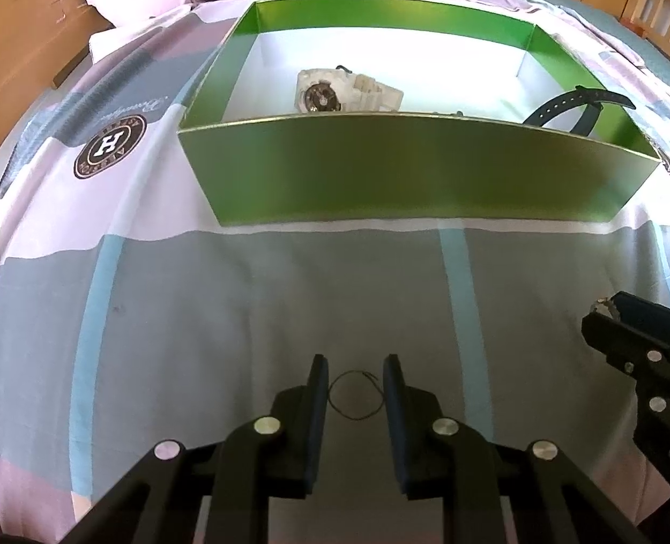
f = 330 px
Query: i need the depth for the spot at pixel (517, 305)
Tell me briefly.
Result: It's 6.1 in away.
Query: Less than 4 in between the lens and the spot at pixel (497, 203)? (yes/no)
Result: no
Query: distance camera the spot at pixel (435, 357)
Tell me briefly.
Result: 5.7 in or so.
Query: Depth of the spot at pixel (88, 352) from the viewer? Tell me briefly.
Result: It's 5.7 in away.
Query: The spot at pixel (364, 515) is how far from the camera? Tell me briefly.
Result: That's 4.4 in.
Query: Judge whether the spot at pixel (192, 147) lies more than 10 in away from the camera. (yes/no)
Result: no
